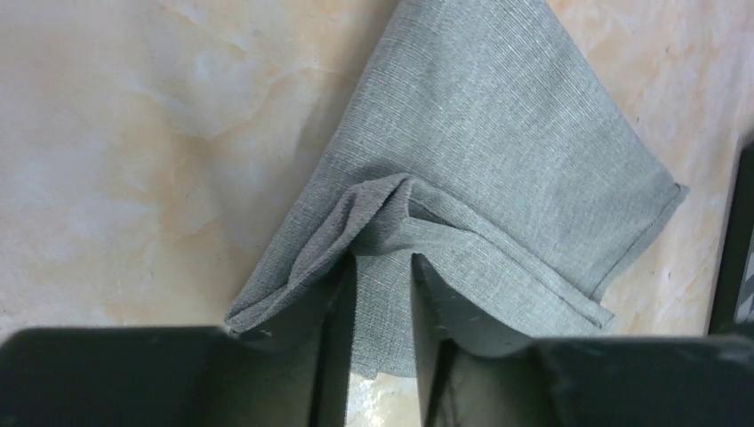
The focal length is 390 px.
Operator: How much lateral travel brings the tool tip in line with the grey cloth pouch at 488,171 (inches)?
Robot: Right 2.0 in
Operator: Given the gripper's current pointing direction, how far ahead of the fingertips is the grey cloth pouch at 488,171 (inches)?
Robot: Roughly 2.1 in
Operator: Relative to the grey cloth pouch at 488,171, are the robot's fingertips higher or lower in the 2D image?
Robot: Lower
